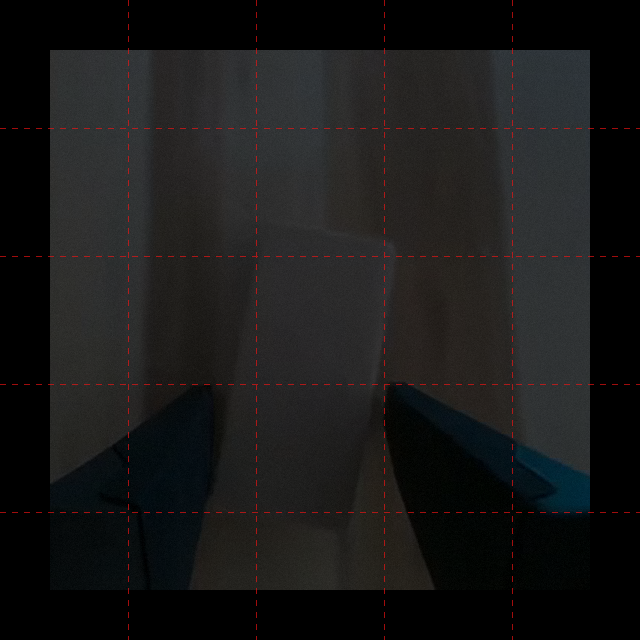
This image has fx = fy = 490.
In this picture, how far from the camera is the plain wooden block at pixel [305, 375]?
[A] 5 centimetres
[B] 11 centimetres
B
